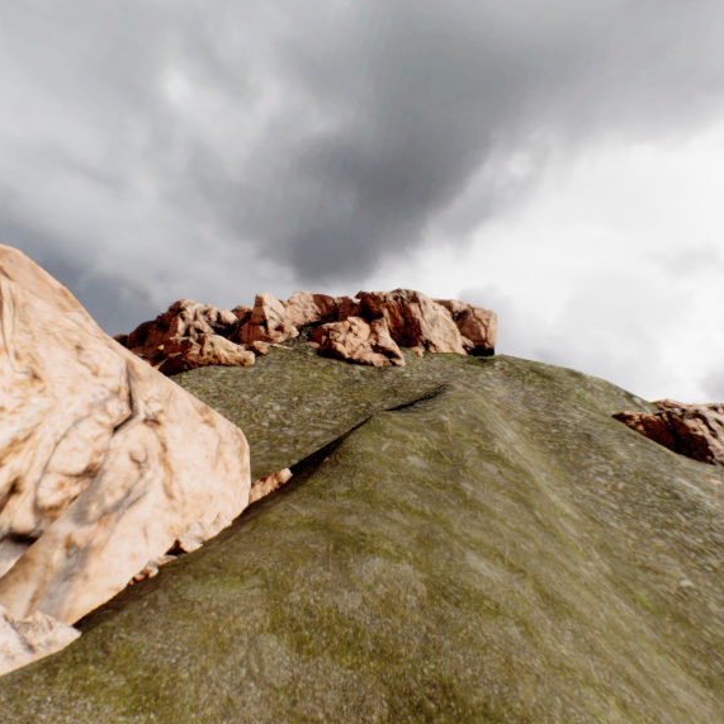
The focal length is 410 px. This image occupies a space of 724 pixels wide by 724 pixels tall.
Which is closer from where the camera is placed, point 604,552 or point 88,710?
point 88,710

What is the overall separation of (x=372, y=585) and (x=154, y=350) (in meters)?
62.6

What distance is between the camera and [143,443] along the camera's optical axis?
12.7m

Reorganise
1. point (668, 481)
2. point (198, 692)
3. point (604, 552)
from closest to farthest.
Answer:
point (198, 692) < point (604, 552) < point (668, 481)

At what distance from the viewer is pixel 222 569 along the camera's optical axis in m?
11.2

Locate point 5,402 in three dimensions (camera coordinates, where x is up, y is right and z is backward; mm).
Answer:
(-735, -6440, -7179)

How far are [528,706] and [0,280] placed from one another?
1385 cm

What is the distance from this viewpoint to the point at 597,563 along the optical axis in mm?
18584

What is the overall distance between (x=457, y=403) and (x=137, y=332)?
5884 centimetres

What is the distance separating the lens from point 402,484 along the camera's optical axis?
17.9 m

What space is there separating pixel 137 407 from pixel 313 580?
23.6 ft

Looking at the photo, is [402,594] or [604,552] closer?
[402,594]

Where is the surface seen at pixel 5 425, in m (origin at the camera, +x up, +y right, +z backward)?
(-1.12, -6.27, -7.00)

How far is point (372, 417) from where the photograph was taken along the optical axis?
25076mm

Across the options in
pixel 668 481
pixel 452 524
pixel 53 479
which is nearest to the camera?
pixel 53 479

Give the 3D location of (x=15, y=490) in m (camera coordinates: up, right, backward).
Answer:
(-2.38, -6.44, -7.44)

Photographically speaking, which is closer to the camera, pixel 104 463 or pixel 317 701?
pixel 317 701

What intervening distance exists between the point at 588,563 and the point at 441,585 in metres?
10.1

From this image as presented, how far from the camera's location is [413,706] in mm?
8438

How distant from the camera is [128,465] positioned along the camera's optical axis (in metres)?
12.0

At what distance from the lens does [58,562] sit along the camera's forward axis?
9771 millimetres

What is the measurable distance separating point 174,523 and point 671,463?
41.7 metres

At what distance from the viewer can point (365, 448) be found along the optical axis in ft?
69.0
